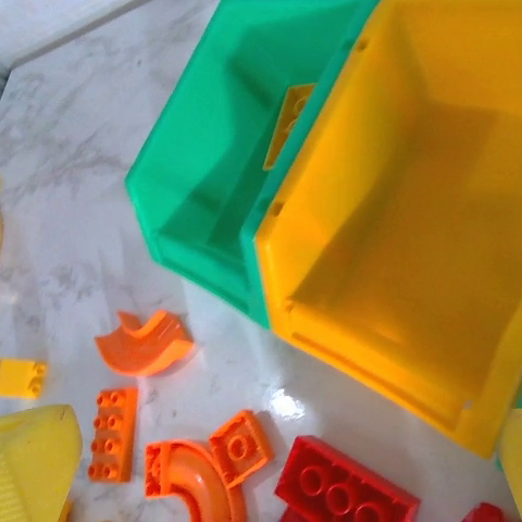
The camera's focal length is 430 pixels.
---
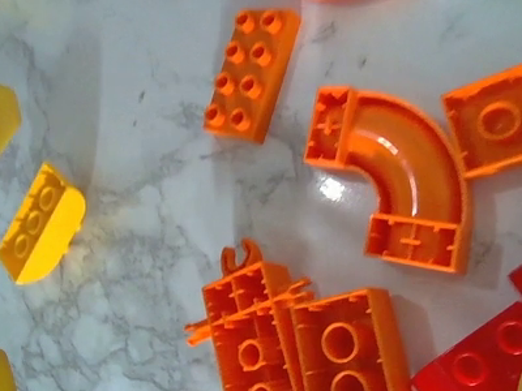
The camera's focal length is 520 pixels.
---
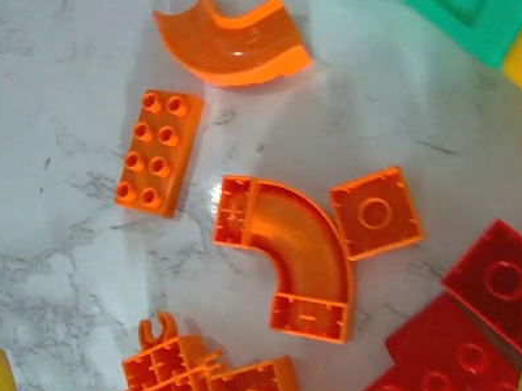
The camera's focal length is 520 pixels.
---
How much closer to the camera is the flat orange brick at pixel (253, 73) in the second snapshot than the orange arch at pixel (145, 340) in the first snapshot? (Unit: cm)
7.2 centimetres

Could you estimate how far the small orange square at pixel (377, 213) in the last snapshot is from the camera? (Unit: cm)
~21.2 centimetres

